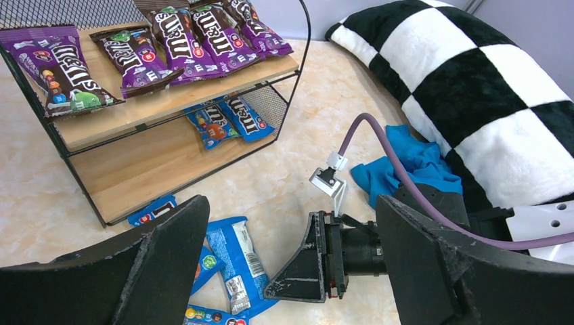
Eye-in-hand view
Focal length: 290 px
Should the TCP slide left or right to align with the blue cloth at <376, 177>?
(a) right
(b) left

a

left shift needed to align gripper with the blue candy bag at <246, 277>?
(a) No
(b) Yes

b

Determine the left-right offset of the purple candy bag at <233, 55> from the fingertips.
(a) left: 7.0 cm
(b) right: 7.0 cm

a

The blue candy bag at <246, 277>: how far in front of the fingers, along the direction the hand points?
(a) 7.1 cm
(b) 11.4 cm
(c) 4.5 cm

c

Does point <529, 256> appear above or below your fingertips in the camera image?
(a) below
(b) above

a

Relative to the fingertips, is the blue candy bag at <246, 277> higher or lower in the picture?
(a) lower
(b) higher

a

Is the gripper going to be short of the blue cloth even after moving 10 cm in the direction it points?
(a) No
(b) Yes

b

